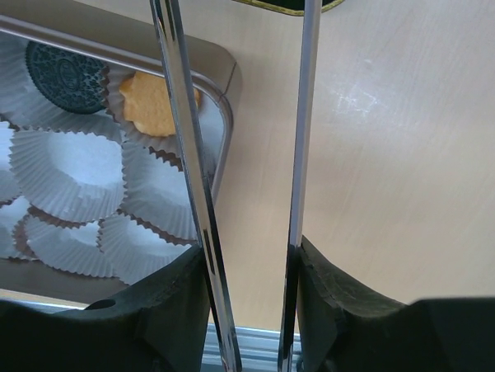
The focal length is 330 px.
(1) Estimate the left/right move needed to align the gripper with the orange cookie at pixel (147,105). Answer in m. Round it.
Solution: left by 0.06 m
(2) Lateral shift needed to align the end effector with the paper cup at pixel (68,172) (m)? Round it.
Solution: left by 0.13 m
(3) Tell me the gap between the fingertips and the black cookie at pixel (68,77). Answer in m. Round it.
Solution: 0.13 m
